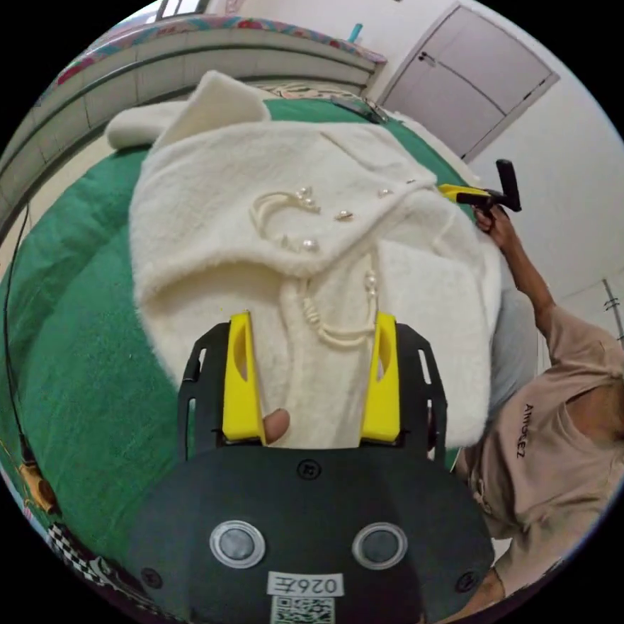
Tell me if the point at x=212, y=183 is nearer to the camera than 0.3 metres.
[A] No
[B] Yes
B
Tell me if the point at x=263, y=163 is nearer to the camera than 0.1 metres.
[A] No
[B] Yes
A
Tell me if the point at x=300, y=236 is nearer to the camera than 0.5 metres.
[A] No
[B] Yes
B
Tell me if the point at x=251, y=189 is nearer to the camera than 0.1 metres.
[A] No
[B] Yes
A
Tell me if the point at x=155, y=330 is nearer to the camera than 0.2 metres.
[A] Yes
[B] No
A
